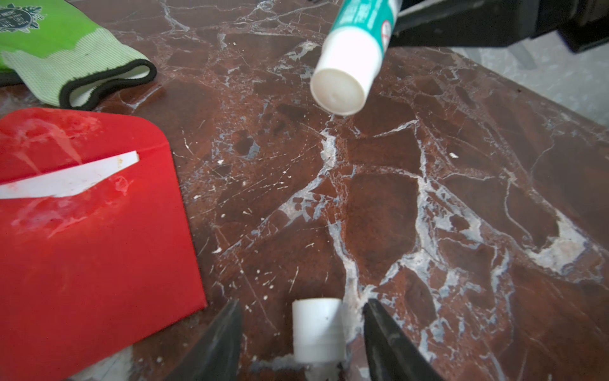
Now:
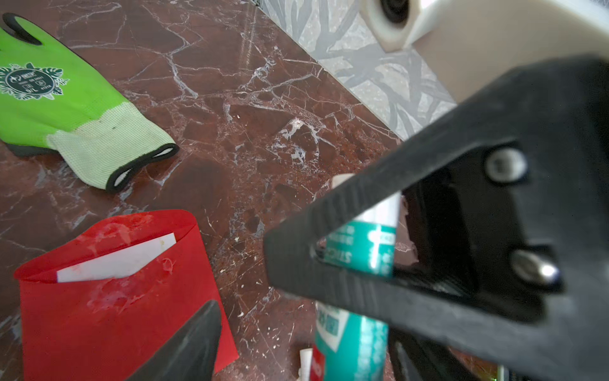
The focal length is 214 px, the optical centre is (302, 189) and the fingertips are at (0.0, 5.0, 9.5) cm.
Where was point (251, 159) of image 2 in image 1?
[246, 81]
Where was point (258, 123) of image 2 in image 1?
[259, 48]
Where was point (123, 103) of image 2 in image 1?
[98, 29]
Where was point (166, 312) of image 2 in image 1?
[110, 238]
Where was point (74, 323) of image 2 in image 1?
out of view
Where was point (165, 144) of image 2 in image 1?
[135, 60]
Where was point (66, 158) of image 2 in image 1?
[22, 75]
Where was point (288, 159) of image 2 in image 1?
[296, 79]
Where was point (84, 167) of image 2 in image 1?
[42, 85]
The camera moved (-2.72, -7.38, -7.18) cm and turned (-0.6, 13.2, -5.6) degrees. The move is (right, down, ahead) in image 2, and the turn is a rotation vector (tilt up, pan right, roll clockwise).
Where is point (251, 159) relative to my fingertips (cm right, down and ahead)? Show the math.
Same point in image 1: (246, 81)
Lens distortion: small
Without the rotation = (246, 81) rotated by (0.6, -13.2, 5.6) degrees = (201, 61)
Parallax in y = 61 - 159 = -98 px
Pixels from centre = 61 - 189 = -128 px
Depth = (focal length * move down - pixels from centre * move ahead) / parallax = (214 * (-7.38) - (-128) * (-7.18)) / (-98) = (-1579.32 - 919.04) / (-98) = -2498.36 / (-98) = 25.5 cm
Right of the camera ~ -6.2 cm
Down from the camera ~ -3.3 cm
From the fingertips = (right, down, depth) - fingertips = (-6.2, -3.3, 25.5) - (0.0, 5.0, 9.5) = (-6.2, -8.3, 16.0) cm
Between the fingers? no
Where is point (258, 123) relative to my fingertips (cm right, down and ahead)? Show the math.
Same point in image 1: (259, 48)
Lens distortion: small
Without the rotation = (259, 48) rotated by (0.6, -13.2, 5.6) degrees = (220, 28)
Parallax in y = 28 - 123 = -95 px
Pixels from centre = 28 - 189 = -161 px
Depth = (focal length * move down - pixels from centre * move ahead) / parallax = (214 * (-7.38) - (-161) * (-7.18)) / (-95) = (-1579.32 - 1155.98) / (-95) = -2735.3 / (-95) = 28.8 cm
Right of the camera ~ -5.9 cm
Down from the camera ~ -8.3 cm
From the fingertips = (right, down, depth) - fingertips = (-5.9, -8.3, 28.8) - (0.0, 5.0, 9.5) = (-5.9, -13.3, 19.3) cm
Between the fingers? no
